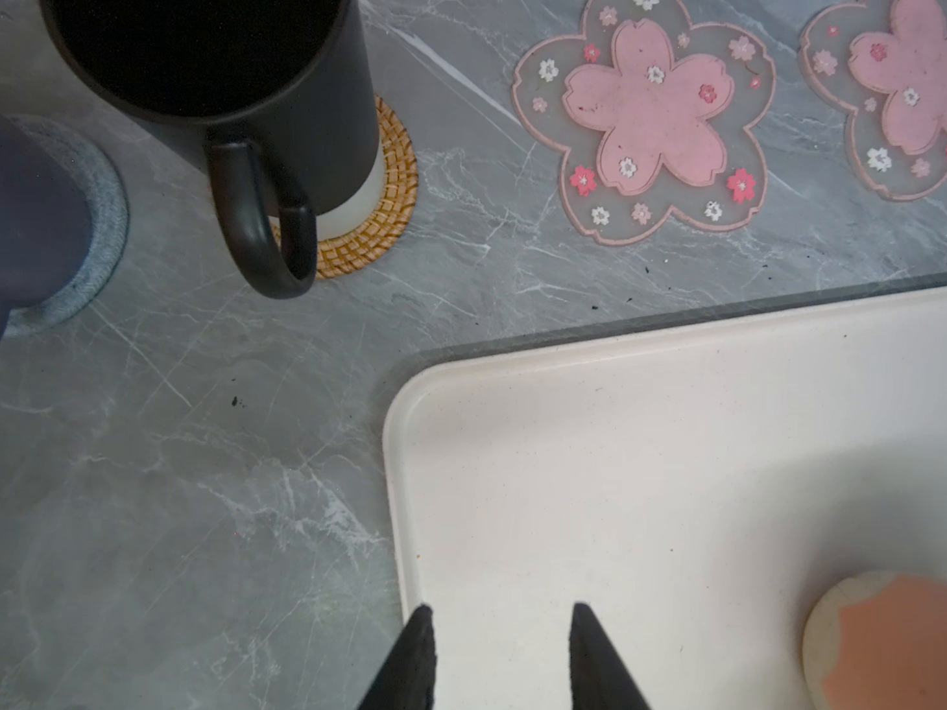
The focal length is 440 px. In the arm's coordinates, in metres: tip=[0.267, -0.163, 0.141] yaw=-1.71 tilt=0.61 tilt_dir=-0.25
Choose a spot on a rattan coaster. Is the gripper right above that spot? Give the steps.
Rattan coaster: at (388, 205)
Spot straight below the gripper: (479, 527)
Offset right in the image ~ -0.048 m
Offset up in the image ~ 0.157 m
Image right, in the arm's axes = (cos(yaw), sin(yaw)) = (cos(-1.71), sin(-1.71)) = (-0.139, -0.990)
Image up, in the arm's axes = (-sin(yaw), cos(yaw)) = (0.990, -0.139)
Move = offset right * image right + offset up * image up = -0.048 * (-0.139, -0.990) + 0.157 * (0.990, -0.139) = (0.162, 0.026) m
New position = tip + move = (0.267, -0.163) + (0.162, 0.026) = (0.429, -0.137) m
Distance to move = sqrt(0.162**2 + 0.026**2) = 0.164 m
Lined up (within 0.02 m)? 0.164 >= 0.02, so no
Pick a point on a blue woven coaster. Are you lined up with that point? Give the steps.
Blue woven coaster: at (97, 222)
Spot straight below the gripper: (479, 527)
Offset right in the image ~ -0.192 m
Offset up in the image ~ 0.145 m
Image right, in the arm's axes = (cos(yaw), sin(yaw)) = (cos(-1.71), sin(-1.71)) = (-0.139, -0.990)
Image up, in the arm's axes = (-sin(yaw), cos(yaw)) = (0.990, -0.139)
Move = offset right * image right + offset up * image up = -0.192 * (-0.139, -0.990) + 0.145 * (0.990, -0.139) = (0.170, 0.170) m
New position = tip + move = (0.267, -0.163) + (0.170, 0.170) = (0.437, 0.007) m
Distance to move = sqrt(0.170**2 + 0.170**2) = 0.240 m
Lined up (within 0.02 m)? 0.240 >= 0.02, so no
